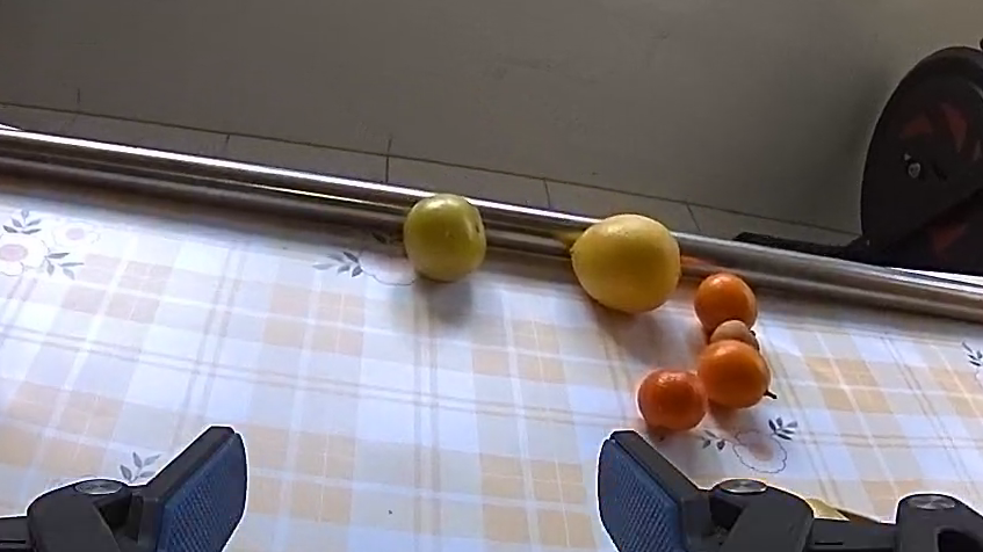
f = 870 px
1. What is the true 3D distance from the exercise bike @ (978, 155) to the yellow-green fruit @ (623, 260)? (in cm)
Approx. 104.3 centimeters
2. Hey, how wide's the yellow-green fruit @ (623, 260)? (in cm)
Approx. 6.1 centimeters
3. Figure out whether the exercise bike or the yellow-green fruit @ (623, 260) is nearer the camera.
The yellow-green fruit
